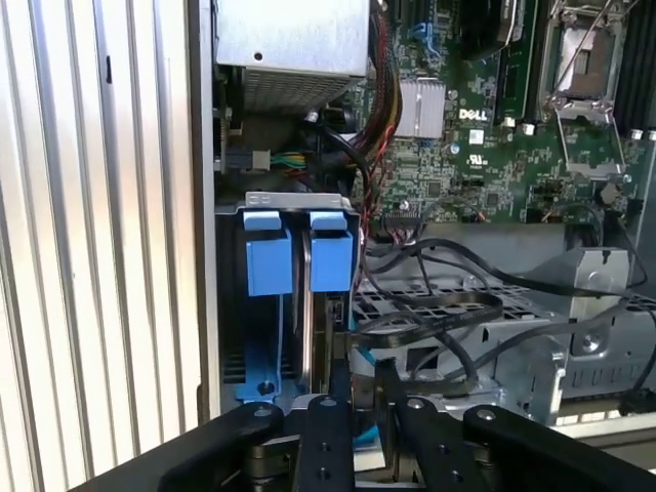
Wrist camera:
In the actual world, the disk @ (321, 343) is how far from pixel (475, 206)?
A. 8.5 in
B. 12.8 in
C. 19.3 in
A.
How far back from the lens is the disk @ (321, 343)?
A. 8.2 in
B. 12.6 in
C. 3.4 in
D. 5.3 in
A.
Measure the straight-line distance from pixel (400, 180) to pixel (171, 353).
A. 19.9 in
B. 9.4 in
B.
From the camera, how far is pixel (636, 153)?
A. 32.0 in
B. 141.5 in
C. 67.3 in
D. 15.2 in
D.
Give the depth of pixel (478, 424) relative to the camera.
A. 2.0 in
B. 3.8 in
B.
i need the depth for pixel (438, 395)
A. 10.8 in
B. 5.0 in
A.
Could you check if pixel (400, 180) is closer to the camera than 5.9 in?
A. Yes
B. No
B.
